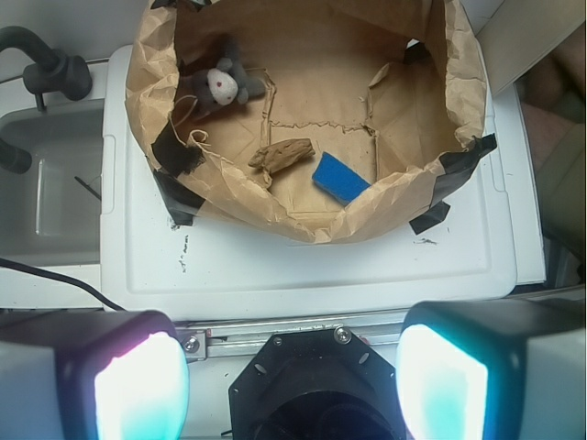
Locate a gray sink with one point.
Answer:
(45, 184)

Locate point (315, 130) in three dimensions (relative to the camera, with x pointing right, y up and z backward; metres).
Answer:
(0.035, 0.091, -0.293)

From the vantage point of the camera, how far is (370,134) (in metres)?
0.293

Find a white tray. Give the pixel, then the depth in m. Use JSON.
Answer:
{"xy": [321, 265], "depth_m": 0.283}

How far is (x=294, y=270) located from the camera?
28.3cm

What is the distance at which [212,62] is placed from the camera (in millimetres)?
280

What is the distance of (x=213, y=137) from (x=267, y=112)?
0.189ft

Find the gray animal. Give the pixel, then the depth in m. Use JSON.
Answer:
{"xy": [218, 83], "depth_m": 0.263}

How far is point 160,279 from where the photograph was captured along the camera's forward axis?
0.935ft

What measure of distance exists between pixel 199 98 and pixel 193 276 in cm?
16.5

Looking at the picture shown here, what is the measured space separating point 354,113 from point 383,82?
0.041 m

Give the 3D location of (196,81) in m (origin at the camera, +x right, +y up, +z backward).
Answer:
(-0.075, 0.131, -0.271)

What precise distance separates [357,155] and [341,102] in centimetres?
5.5

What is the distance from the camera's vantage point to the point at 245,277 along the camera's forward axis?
0.284 meters

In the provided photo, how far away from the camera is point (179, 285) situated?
28.4cm

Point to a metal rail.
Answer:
(252,338)

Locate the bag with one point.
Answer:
(302, 225)

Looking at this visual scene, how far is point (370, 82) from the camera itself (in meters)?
0.292

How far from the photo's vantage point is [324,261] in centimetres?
28.3
